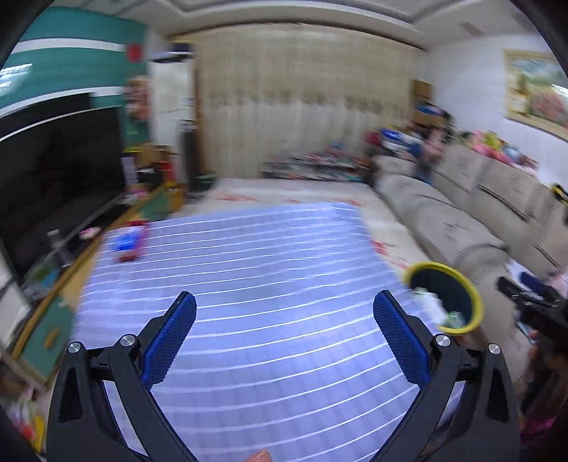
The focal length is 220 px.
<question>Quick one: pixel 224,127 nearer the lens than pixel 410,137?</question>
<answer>no</answer>
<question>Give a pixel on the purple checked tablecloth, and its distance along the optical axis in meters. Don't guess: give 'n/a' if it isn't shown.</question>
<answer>249,284, 0.37 m</answer>
